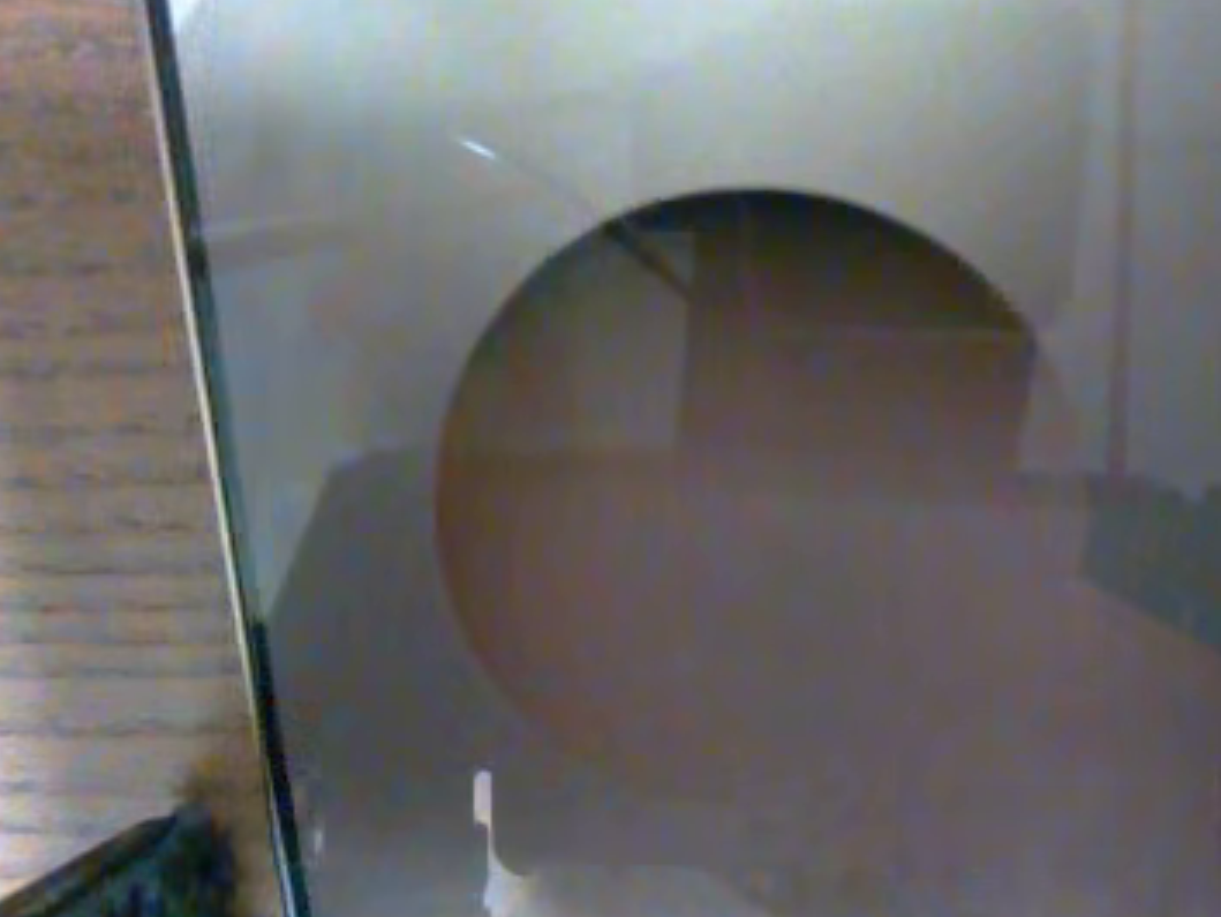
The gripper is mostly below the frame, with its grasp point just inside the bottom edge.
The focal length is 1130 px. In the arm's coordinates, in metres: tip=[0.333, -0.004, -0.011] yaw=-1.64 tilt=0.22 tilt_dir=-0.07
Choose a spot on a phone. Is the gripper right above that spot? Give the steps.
Phone: at (773, 565)
Going straight down, the gripper lands at: (767, 890)
Error right in the image: about 0.000 m
Error up in the image: about 0.029 m
Image right, in the arm's axes = (cos(yaw), sin(yaw)) = (cos(-1.64), sin(-1.64)) = (-0.069, -0.998)
Image up, in the arm's axes = (-sin(yaw), cos(yaw)) = (0.998, -0.069)
Move = error right * image right + error up * image up = 0.000 * (-0.069, -0.998) + 0.029 * (0.998, -0.069) = (0.029, -0.002) m
Goal = tip + move = (0.333, -0.004) + (0.029, -0.002) = (0.362, -0.006) m
Distance to move = sqrt(0.029^2 + (-0.002)^2) = 0.029 m
Lined up (within 0.02 m)? 0.029 >= 0.02, so no
